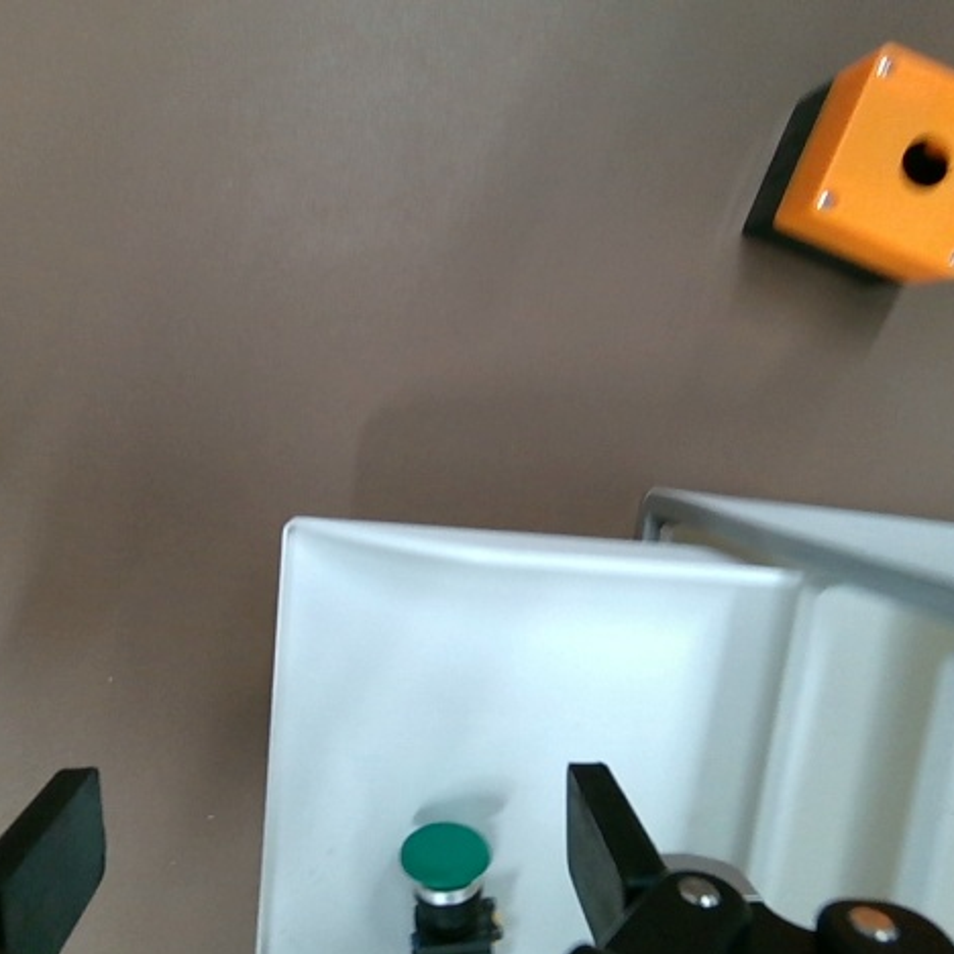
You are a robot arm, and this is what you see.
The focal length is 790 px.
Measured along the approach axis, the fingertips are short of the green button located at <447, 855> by 6.3 in.
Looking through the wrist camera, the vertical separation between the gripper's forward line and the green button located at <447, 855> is 4.5 in down.
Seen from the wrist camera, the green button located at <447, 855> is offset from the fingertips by 1.5 in right.
